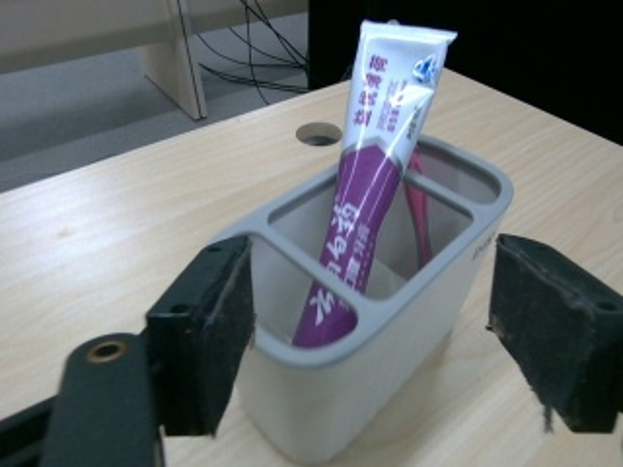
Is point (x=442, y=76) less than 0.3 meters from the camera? no
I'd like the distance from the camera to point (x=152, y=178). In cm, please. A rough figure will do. 39 centimeters
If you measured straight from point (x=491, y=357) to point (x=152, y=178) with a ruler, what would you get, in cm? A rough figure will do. 32 centimeters
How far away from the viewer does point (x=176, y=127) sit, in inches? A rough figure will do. 67 inches
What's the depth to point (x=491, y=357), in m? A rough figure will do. 0.26 meters
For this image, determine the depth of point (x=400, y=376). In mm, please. 222 millimeters
